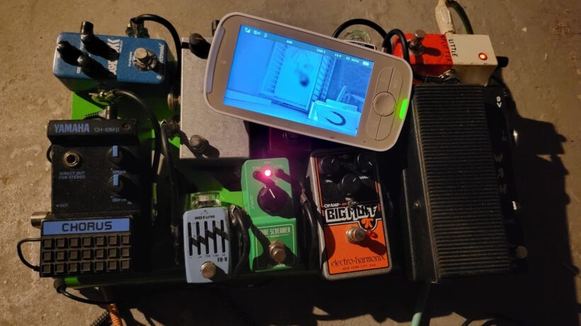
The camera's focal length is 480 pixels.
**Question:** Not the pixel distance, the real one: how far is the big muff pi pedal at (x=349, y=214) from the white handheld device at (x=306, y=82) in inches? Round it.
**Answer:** 5

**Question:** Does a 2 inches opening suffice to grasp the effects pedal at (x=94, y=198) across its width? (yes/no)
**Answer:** No

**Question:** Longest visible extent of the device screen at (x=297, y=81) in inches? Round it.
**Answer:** 5

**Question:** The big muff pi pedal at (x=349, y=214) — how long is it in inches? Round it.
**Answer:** 4

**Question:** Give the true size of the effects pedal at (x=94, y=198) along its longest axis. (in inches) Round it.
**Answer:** 5

